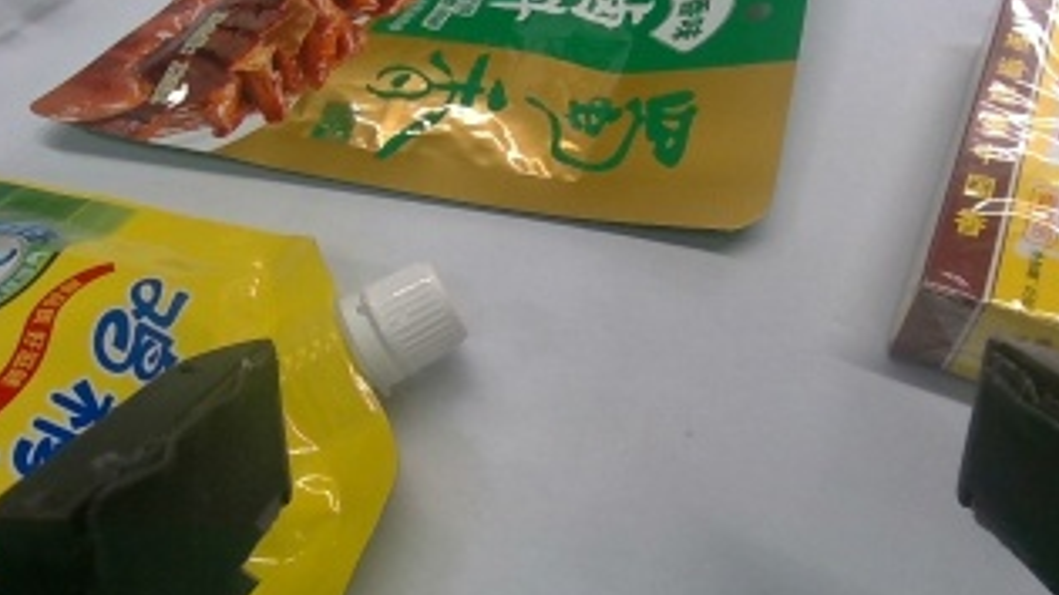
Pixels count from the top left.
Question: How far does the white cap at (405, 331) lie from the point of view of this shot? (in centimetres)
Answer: 14.4 centimetres.

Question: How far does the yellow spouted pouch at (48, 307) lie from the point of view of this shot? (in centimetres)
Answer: 15.8 centimetres.

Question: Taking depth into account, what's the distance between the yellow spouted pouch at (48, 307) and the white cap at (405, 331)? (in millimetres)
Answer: About 82 millimetres apart.

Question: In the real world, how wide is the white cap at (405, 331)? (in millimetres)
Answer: Approximately 20 millimetres.

